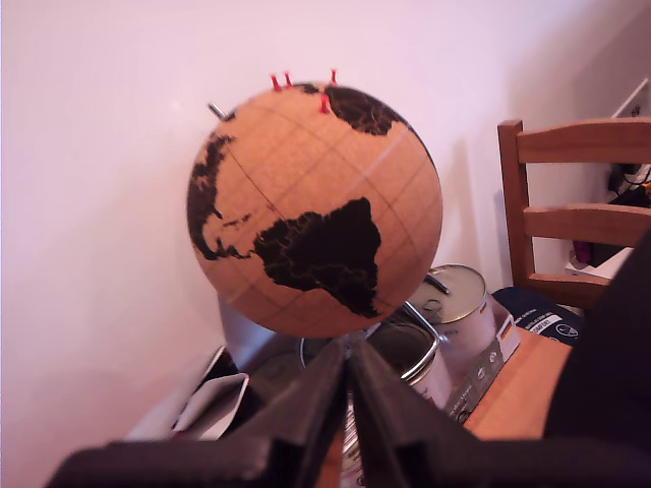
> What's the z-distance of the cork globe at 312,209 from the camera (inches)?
13.6 in
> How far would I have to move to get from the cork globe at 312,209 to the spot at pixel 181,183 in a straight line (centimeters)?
22.6 cm
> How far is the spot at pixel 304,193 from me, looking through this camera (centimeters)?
34.5 cm
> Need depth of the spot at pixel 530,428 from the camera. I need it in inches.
20.2 in
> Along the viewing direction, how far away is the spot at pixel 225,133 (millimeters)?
387 mm
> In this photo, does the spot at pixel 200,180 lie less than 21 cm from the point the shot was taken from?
no
